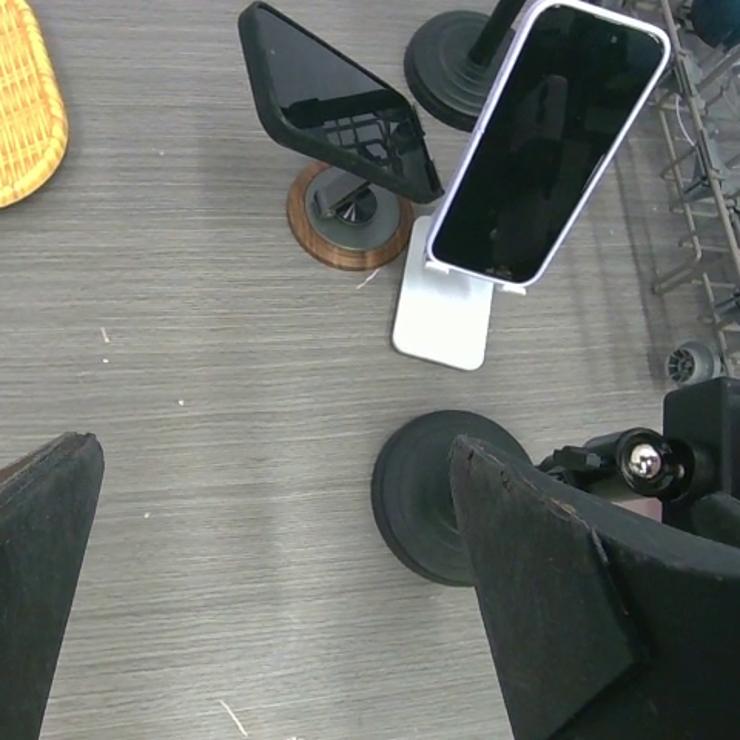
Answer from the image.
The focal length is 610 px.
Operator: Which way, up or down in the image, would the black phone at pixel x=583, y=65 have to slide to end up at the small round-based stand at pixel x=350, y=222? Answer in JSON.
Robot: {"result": "down"}
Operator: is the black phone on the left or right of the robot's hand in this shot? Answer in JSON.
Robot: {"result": "right"}
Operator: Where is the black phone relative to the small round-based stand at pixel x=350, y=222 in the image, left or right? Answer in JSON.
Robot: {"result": "right"}
